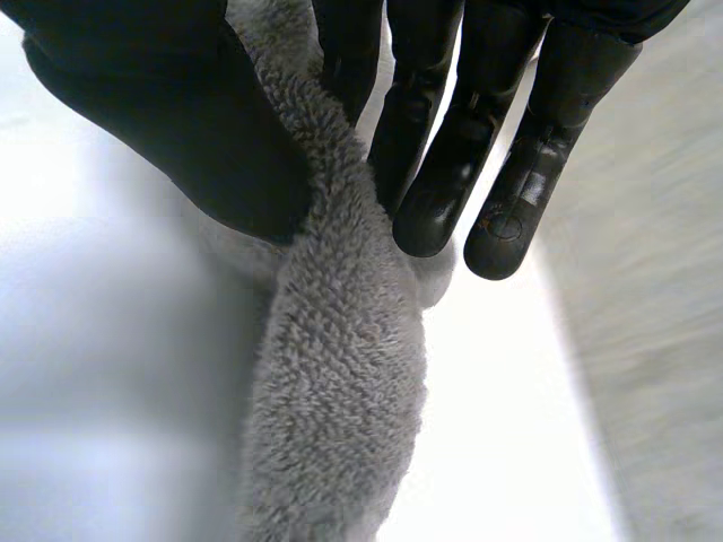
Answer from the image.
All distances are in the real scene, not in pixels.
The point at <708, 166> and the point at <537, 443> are 45.3 centimeters apart.
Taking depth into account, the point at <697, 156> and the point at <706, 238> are 12.5 centimeters apart.
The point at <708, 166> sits 60.6 centimeters from the camera.
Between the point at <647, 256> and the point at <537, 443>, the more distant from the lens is the point at <647, 256>.
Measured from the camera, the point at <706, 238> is 58.2 centimeters away.
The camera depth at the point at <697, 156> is 61.9 centimeters.
